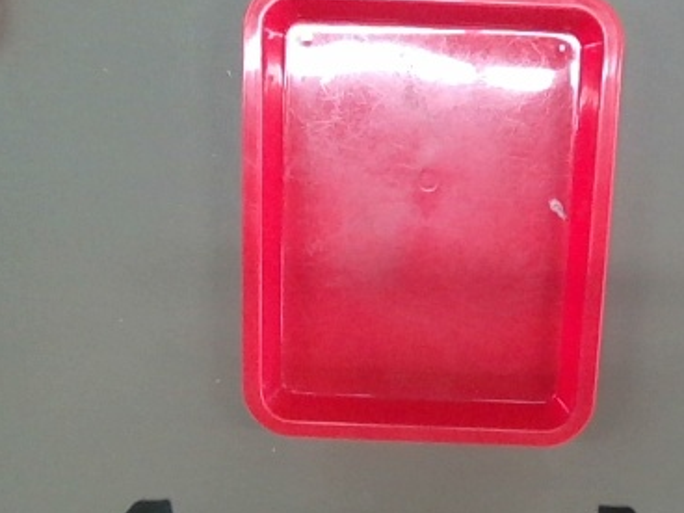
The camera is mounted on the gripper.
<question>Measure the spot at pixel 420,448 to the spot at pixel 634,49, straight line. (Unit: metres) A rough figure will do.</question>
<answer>0.35 metres</answer>
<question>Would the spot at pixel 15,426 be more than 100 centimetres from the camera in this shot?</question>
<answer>No</answer>
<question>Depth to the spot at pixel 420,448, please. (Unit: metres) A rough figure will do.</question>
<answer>0.57 metres</answer>
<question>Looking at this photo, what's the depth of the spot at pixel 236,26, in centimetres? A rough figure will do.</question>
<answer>54 centimetres</answer>
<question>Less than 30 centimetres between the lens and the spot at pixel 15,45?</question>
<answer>No</answer>
